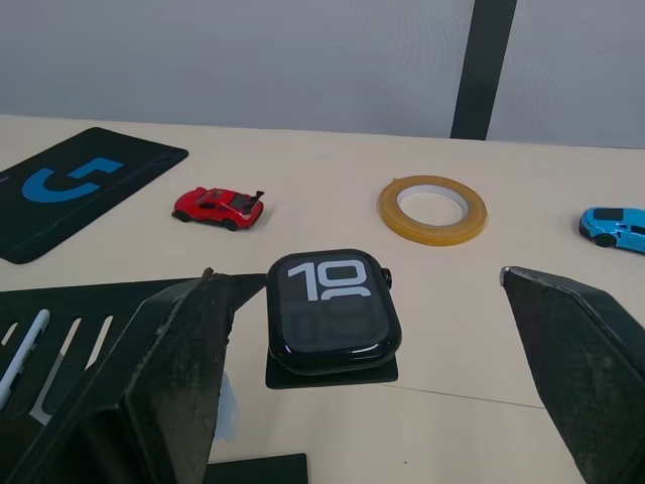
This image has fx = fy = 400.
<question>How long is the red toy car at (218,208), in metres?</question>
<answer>0.100</answer>
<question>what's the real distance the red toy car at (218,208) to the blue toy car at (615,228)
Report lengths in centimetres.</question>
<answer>39.8</answer>
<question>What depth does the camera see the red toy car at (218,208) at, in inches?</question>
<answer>16.8</answer>
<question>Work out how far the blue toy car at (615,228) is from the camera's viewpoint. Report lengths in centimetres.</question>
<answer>37.7</answer>
